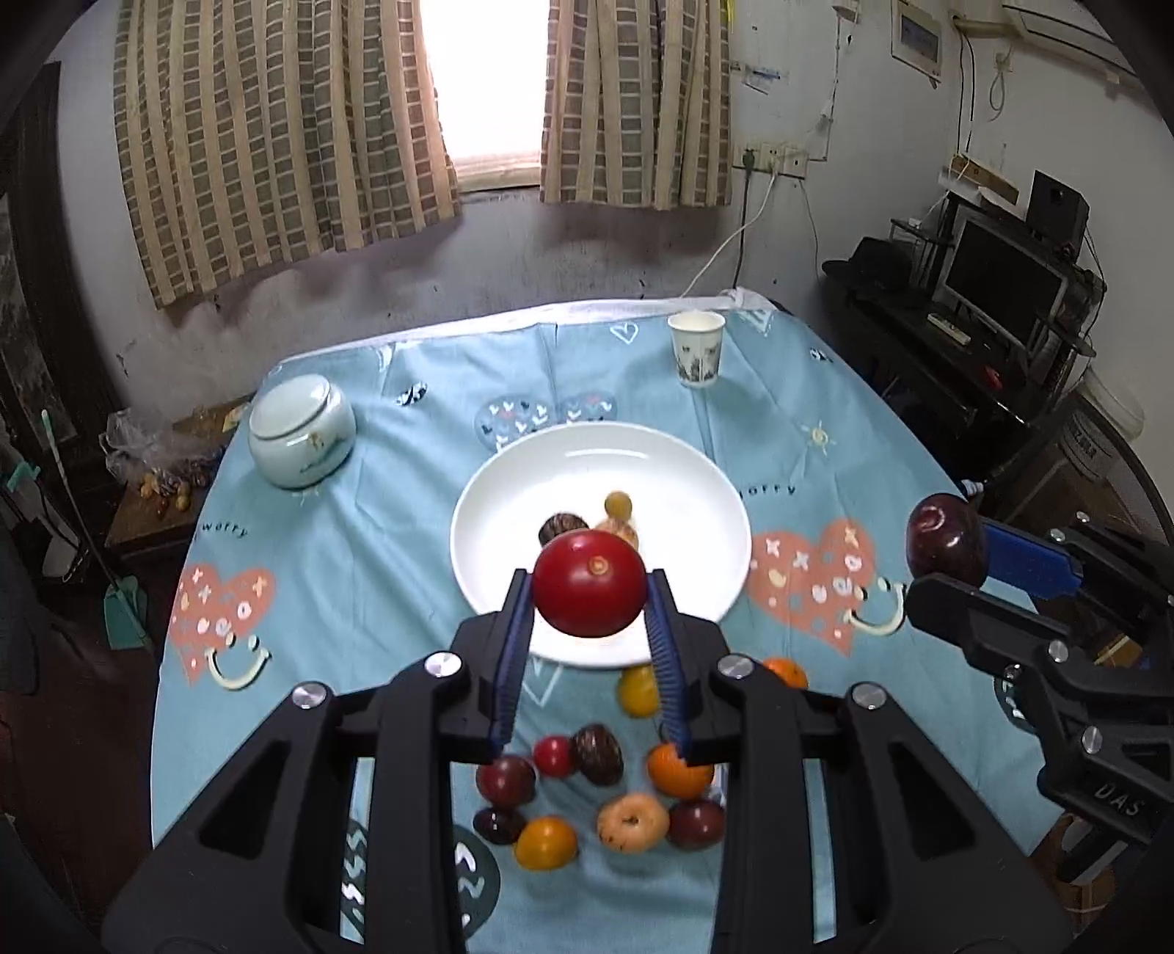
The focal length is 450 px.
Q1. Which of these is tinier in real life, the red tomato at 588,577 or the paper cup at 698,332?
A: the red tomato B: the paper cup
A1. A

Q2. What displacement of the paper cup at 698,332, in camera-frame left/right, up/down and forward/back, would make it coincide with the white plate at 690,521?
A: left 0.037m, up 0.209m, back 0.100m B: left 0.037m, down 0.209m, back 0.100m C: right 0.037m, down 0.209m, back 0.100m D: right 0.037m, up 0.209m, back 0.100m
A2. B

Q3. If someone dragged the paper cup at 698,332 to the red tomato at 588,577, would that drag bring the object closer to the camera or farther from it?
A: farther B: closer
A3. B

